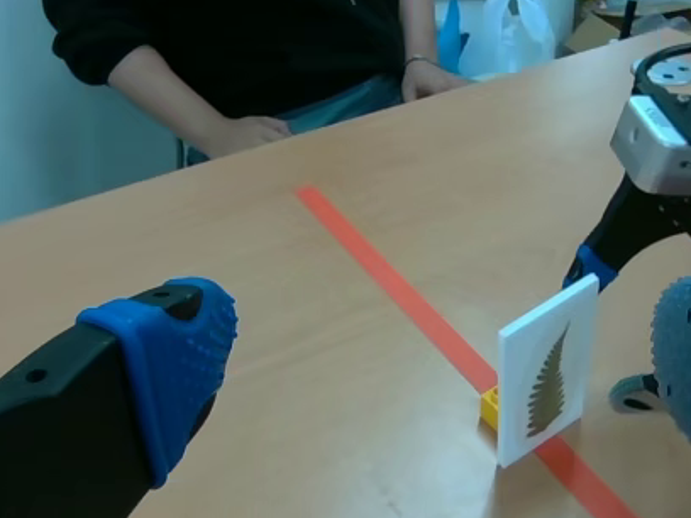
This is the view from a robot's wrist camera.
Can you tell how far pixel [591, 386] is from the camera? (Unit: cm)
40.9 cm
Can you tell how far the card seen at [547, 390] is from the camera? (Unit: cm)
35.0 cm
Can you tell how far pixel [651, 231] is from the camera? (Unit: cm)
36.3 cm
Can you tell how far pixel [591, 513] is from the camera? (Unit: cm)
34.2 cm
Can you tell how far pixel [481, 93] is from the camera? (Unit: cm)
74.5 cm
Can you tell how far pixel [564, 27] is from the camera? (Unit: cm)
252.9 cm
